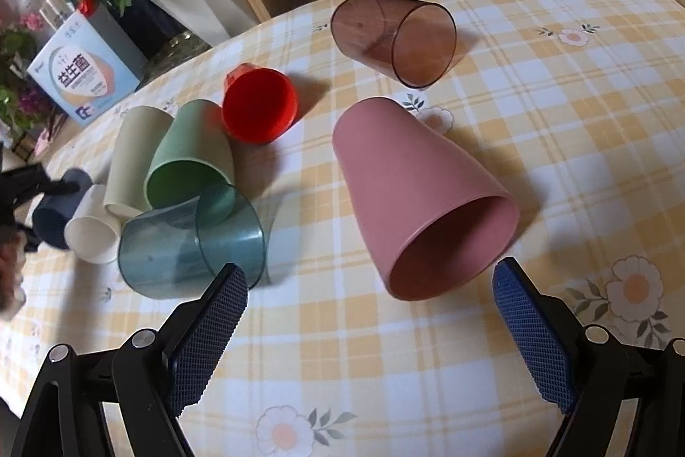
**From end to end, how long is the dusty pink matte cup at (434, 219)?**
It's about 11.7 centimeters long.

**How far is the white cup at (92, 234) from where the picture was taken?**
Roughly 25.9 centimeters from the viewpoint.

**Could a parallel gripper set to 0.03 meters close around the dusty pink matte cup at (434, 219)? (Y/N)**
N

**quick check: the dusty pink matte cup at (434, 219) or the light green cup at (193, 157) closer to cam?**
The dusty pink matte cup, I think.

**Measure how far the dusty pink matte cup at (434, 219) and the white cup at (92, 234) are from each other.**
Somewhere around 33.5 centimeters.

